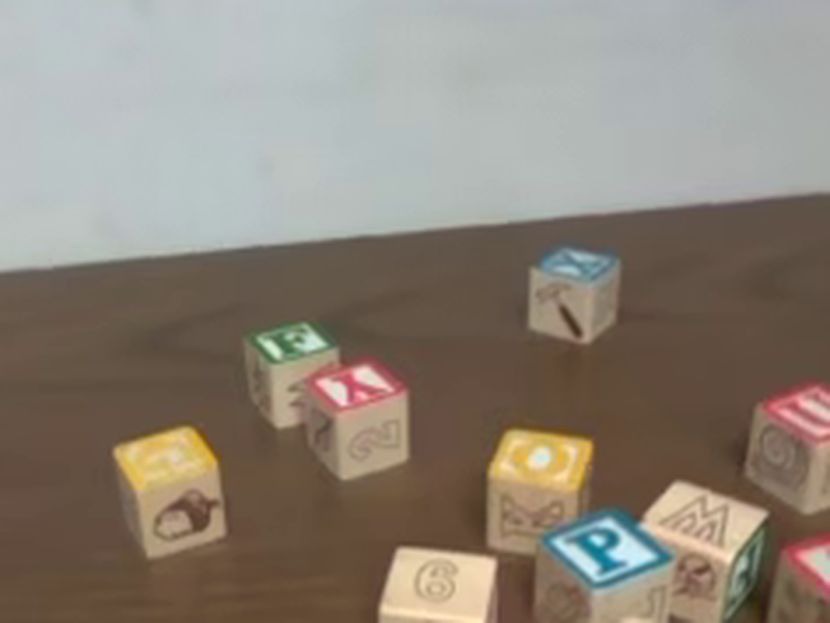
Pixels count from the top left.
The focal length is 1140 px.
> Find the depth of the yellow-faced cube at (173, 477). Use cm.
About 38.3 centimeters from the camera.
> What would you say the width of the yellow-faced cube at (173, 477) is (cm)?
3.3 centimeters wide.
